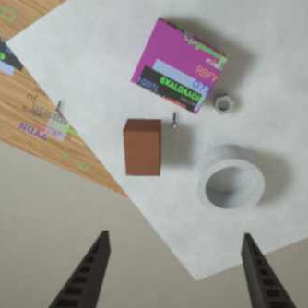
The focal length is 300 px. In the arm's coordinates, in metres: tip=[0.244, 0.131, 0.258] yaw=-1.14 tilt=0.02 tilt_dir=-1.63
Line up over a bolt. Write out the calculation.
Bolt: at (173, 121)
Going straight down, the gripper lands at: (177, 95)
Gap right in the image ≈ -0.004 m
Gap up in the image ≈ -0.049 m
Image right, in the arm's axes = (cos(yaw), sin(yaw)) = (cos(-1.14), sin(-1.14)) = (0.418, -0.909)
Image up, in the arm's axes = (-sin(yaw), cos(yaw)) = (0.909, 0.418)
Move = gap right × image right + gap up × image up = -0.004 × (0.418, -0.909) + (-0.049) × (0.909, 0.418) = (-0.046, -0.017) m
New position = tip + move = (0.244, 0.131) + (-0.046, -0.017) = (0.198, 0.114) m
Distance to move = √((-0.046)² + (-0.017)²) = 0.049 m
Already lined up (within 0.02 m)? 0.049 ≥ 0.02, so no
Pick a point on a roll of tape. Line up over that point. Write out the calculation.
Roll of tape: at (236, 195)
Going straight down, the gripper lands at: (177, 95)
Gap right in the image ≈ 0.100 m
Gap up in the image ≈ -0.170 m
Image right, in the arm's axes = (cos(yaw), sin(yaw)) = (cos(-1.14), sin(-1.14)) = (0.418, -0.909)
Image up, in the arm's axes = (-sin(yaw), cos(yaw)) = (0.909, 0.418)
Move = gap right × image right + gap up × image up = 0.100 × (0.418, -0.909) + (-0.170) × (0.909, 0.418) = (-0.113, -0.162) m
New position = tip + move = (0.244, 0.131) + (-0.113, -0.162) = (0.131, -0.031) m
Distance to move = √((-0.113)² + (-0.162)²) = 0.198 m
Already lined up (within 0.02 m)? 0.198 ≥ 0.02, so no
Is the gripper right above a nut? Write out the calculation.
Nut: at (225, 109)
Going straight down, the gripper lands at: (177, 95)
Gap right in the image ≈ 0.069 m
Gap up in the image ≈ -0.029 m
Image right, in the arm's axes = (cos(yaw), sin(yaw)) = (cos(-1.14), sin(-1.14)) = (0.418, -0.909)
Image up, in the arm's axes = (-sin(yaw), cos(yaw)) = (0.909, 0.418)
Move = gap right × image right + gap up × image up = 0.069 × (0.418, -0.909) + (-0.029) × (0.909, 0.418) = (0.002, -0.075) m
New position = tip + move = (0.244, 0.131) + (0.002, -0.075) = (0.246, 0.056) m
Distance to move = √(0.002² + (-0.075)²) = 0.075 m
Lined up (within 0.02 m)? 0.075 ≥ 0.02, so no
